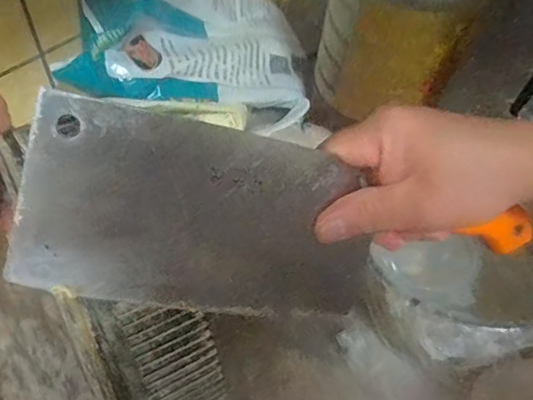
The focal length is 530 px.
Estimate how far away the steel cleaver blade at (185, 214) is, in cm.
26.0
